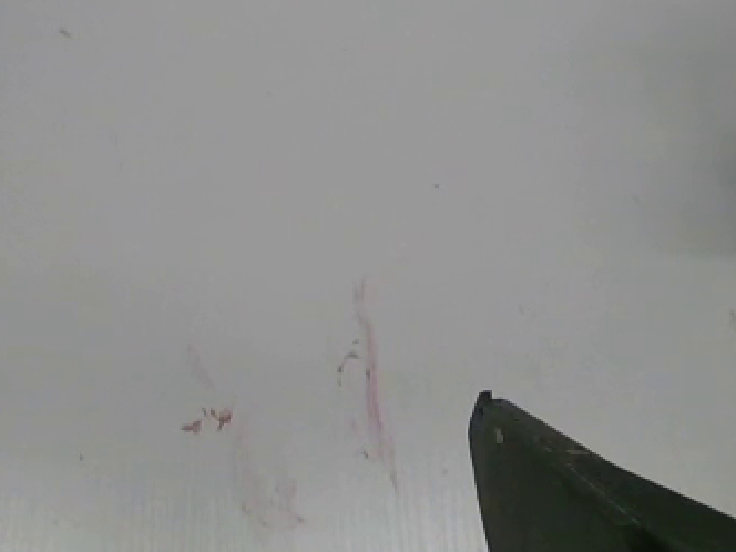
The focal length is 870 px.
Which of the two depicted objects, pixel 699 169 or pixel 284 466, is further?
pixel 699 169

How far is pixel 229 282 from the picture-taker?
444 millimetres

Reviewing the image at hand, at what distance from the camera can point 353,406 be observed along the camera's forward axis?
439mm

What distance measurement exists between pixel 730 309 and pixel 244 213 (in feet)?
0.99

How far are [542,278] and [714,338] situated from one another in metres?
0.11

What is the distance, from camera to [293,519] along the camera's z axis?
0.40 meters

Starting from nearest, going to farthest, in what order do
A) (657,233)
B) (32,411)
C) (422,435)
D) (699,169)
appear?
(32,411) < (422,435) < (657,233) < (699,169)

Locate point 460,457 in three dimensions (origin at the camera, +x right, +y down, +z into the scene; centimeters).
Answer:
(4.6, 9.3, 44.8)

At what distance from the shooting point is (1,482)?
0.37 metres

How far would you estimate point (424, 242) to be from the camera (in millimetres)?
495

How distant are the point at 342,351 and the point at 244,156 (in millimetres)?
122

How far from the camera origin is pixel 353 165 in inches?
19.73

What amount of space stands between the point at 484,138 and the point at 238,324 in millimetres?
203

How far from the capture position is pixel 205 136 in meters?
0.48

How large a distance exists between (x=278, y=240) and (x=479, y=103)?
6.74 inches

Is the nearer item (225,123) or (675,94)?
(225,123)

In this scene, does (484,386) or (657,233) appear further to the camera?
(657,233)

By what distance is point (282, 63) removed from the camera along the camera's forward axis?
1.693ft

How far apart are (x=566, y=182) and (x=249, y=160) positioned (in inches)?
7.80

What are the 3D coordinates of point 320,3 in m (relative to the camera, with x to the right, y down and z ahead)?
(-0.030, -0.169, 0.545)

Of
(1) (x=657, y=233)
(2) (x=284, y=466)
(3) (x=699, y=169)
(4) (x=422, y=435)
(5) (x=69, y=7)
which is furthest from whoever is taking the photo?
(3) (x=699, y=169)

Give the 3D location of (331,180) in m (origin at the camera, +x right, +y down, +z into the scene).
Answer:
(-0.021, -0.053, 0.492)

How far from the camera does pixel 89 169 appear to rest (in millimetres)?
444
